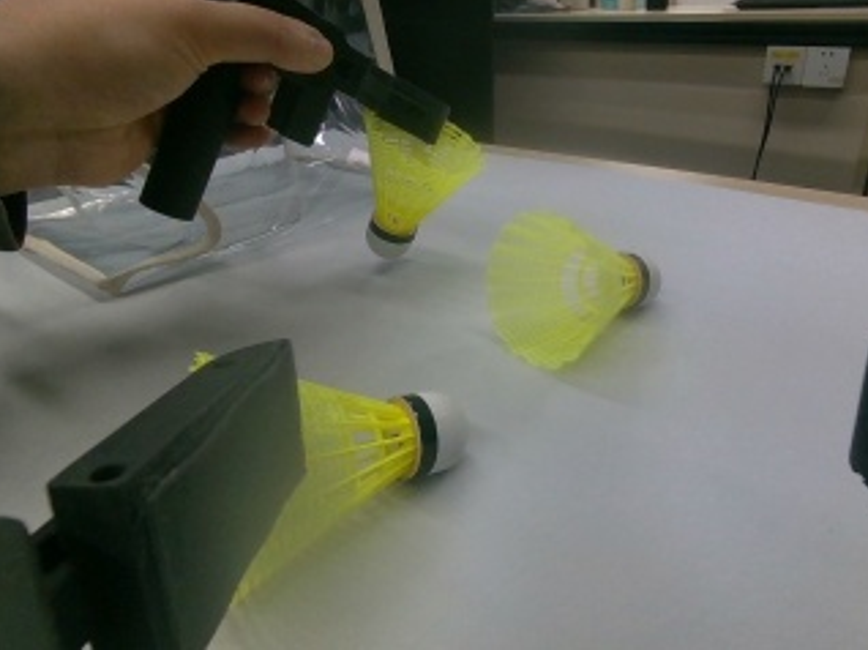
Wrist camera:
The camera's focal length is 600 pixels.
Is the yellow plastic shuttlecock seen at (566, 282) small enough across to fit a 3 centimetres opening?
no
